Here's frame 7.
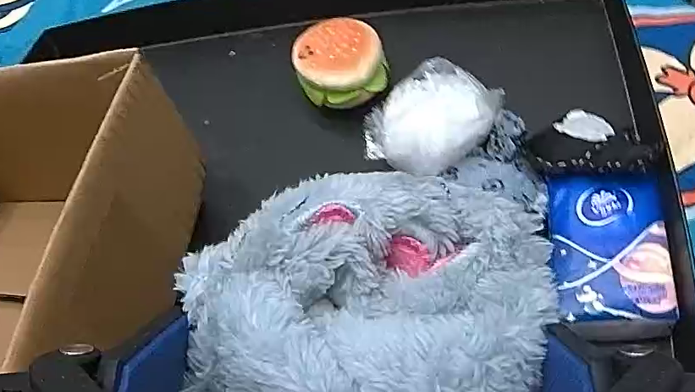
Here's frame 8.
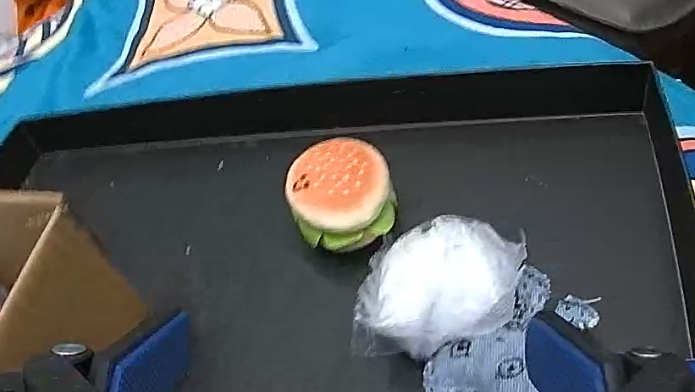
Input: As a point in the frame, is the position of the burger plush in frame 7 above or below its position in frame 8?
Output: above
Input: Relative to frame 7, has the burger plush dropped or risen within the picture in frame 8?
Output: dropped
